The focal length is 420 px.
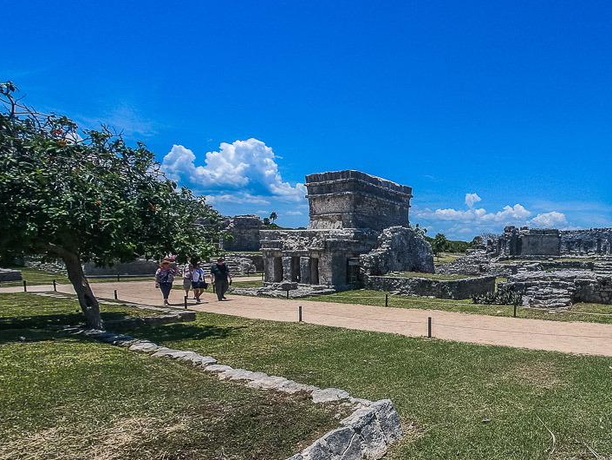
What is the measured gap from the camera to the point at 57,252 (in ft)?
30.9

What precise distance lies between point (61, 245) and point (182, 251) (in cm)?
255

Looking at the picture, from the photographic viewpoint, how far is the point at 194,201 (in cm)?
1039

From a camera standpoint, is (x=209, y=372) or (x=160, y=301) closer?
(x=209, y=372)

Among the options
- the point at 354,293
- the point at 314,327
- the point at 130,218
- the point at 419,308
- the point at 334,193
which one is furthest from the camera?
the point at 334,193

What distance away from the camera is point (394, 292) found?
1870 cm

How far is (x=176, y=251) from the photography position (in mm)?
9240

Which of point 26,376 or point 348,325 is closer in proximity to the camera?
point 26,376

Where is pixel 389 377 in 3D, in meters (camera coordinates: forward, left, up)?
(6.48, -1.31, -2.31)

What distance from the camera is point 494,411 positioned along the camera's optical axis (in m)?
5.13

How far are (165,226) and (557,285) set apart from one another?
44.9 ft

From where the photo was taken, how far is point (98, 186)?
8.45 metres

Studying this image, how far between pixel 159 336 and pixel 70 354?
9.20ft

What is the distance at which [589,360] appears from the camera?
24.0 feet

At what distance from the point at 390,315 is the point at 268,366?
6.52 metres

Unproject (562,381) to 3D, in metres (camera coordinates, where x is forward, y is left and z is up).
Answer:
(6.24, -3.88, -2.29)

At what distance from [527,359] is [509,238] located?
34.5 metres

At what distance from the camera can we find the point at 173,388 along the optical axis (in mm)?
5053

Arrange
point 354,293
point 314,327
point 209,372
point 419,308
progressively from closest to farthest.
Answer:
point 209,372, point 314,327, point 419,308, point 354,293

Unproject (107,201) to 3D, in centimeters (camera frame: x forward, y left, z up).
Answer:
(831, 396, 56)

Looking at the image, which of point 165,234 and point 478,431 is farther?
point 165,234

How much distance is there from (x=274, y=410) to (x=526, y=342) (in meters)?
6.82

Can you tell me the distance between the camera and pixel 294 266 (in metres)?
21.2
